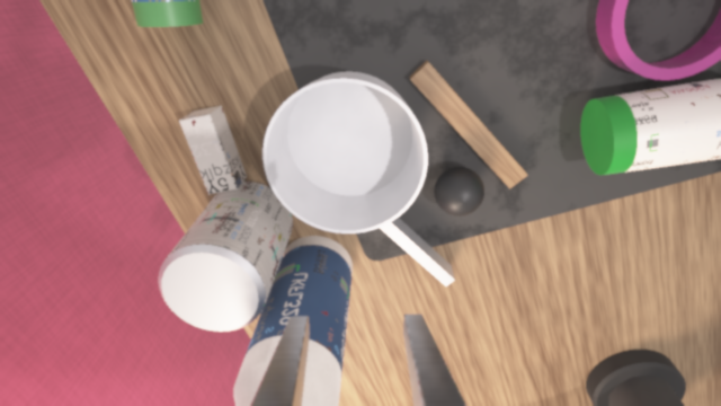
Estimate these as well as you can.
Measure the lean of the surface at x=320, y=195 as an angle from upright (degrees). 7°
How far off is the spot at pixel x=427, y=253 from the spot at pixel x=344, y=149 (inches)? 4.6 inches
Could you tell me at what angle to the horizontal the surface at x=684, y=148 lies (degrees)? 14°
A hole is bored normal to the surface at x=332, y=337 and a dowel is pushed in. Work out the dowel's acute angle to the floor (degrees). 0°
